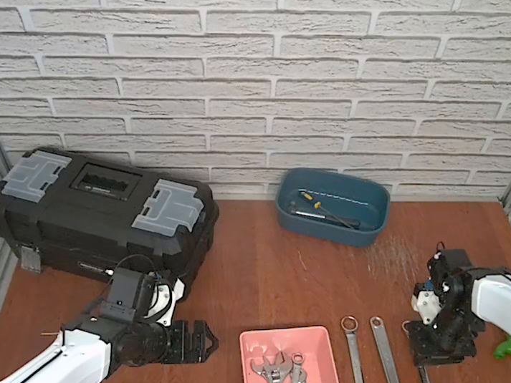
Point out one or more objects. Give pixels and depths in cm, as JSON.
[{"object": "teal plastic bin", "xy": [335, 206], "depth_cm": 121.0}, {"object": "screwdriver in teal bin", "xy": [319, 205], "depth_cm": 120.3}, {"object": "black plastic toolbox", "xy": [130, 220], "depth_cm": 94.2}]
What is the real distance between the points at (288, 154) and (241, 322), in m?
0.409
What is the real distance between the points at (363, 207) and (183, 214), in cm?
45.6
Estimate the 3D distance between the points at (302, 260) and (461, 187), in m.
0.448
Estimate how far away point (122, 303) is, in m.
0.709
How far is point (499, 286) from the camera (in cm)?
66.6
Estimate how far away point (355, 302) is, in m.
1.049
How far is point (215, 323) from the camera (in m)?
1.015
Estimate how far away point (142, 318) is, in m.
0.741
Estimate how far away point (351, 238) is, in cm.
115.2
